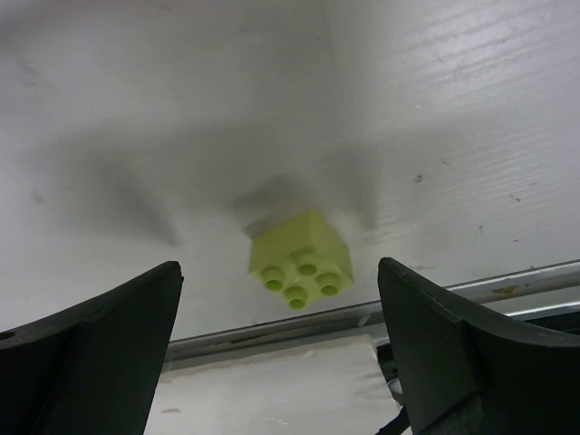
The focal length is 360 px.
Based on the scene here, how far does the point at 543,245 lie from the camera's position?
0.163 meters

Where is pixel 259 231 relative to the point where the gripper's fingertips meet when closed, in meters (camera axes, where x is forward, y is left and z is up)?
(0.006, 0.009, 0.014)

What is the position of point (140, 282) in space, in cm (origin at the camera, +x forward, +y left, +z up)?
(11.4, 4.9, -2.0)

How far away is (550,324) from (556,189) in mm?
104

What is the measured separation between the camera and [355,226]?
15.4 cm

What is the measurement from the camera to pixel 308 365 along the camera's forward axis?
9.23 inches

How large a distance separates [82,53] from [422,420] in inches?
5.73

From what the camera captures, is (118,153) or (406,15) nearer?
(406,15)

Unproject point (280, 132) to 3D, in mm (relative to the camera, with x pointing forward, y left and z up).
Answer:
(123, 4, 30)

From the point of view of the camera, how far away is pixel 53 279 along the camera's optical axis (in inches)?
7.05

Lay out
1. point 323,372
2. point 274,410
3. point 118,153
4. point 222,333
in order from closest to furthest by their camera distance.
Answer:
1. point 118,153
2. point 222,333
3. point 323,372
4. point 274,410

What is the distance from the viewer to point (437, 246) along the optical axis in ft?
0.535

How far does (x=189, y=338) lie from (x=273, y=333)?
51 mm

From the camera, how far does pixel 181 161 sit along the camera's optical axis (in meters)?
0.131

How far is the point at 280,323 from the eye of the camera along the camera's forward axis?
0.207 meters

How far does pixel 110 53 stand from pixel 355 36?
7.2 cm

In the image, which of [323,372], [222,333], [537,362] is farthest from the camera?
[323,372]

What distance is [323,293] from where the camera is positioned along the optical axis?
5.97 inches

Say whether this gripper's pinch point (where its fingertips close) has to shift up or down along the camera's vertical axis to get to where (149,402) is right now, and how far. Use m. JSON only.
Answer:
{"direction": "down", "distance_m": 0.040}

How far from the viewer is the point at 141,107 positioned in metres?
0.117

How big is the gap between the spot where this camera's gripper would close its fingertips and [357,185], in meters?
0.046

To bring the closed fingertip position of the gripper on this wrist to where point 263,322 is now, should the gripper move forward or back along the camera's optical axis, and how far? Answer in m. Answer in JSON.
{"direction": "forward", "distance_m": 0.056}

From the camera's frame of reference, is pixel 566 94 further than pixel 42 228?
No

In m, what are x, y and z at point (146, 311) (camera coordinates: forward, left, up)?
(0.113, 0.046, -0.029)

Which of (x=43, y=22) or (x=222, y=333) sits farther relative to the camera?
(x=222, y=333)

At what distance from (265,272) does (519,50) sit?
112mm

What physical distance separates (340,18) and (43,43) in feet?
0.284
